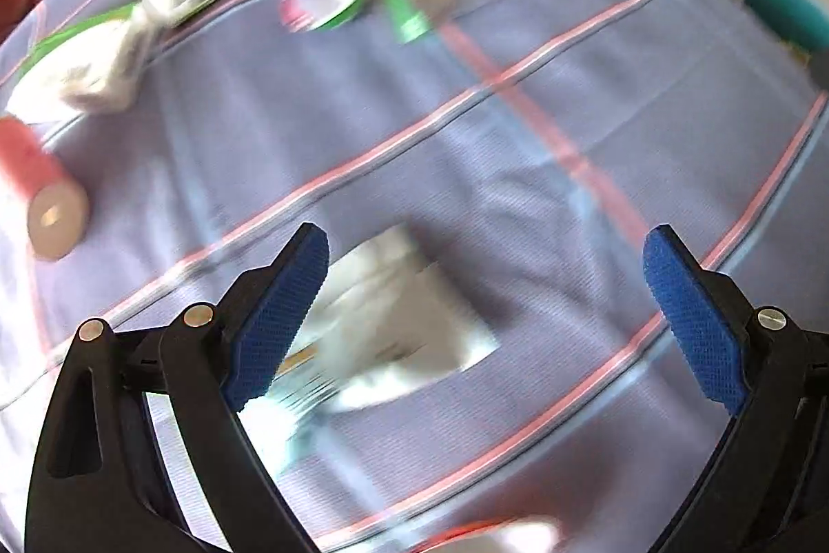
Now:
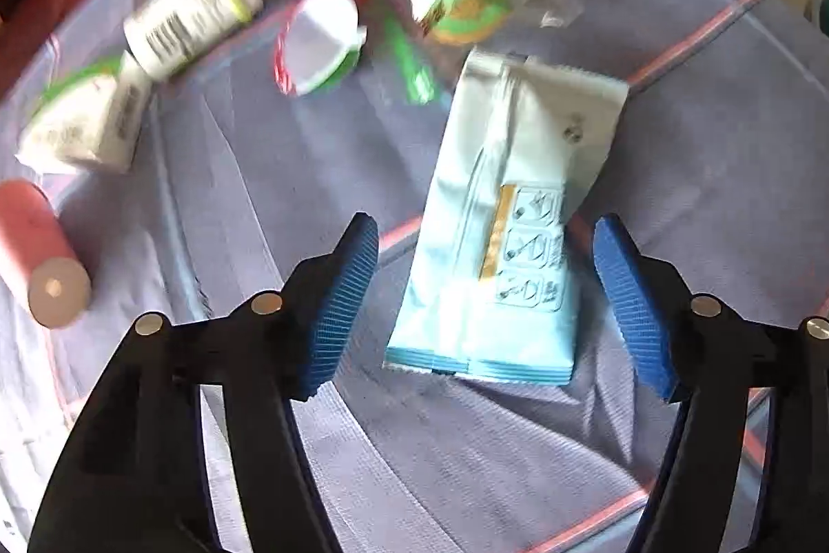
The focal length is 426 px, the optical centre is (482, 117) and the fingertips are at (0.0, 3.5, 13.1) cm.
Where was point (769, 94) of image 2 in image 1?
[692, 43]
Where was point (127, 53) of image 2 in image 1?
[138, 2]
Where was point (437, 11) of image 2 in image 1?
out of view
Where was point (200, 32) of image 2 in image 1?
out of view
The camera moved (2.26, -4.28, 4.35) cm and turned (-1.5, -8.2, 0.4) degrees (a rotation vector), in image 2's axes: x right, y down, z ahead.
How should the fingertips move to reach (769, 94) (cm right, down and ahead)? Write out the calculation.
Same point in image 1: (692, 43)
Lens distortion: too large to triangulate
Depth by eye ≈ 18.2 cm
Right of the camera ≈ 14.7 cm
Down from the camera ≈ -1.2 cm
From the fingertips = (right, down, depth) - fingertips = (14.7, -1.2, 18.2) - (0.0, 3.5, 13.1) = (14.7, -4.7, 5.1) cm
Between the fingers? no
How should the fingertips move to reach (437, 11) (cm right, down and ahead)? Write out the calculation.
Same point in image 1: out of view, so can't triangulate
Depth by eye ≈ 18.4 cm
Right of the camera = (x - centre x) * depth / focal length = (437 - 482) * 18.4 / 426 = -1.9 cm
Down from the camera = (y - centre y) * depth / focal length = (11 - 117) * 18.4 / 426 = -4.6 cm
From the fingertips = (right, down, depth) - fingertips = (-1.9, -4.6, 18.4) - (0.0, 3.5, 13.1) = (-1.9, -8.1, 5.3) cm
Between the fingers? no
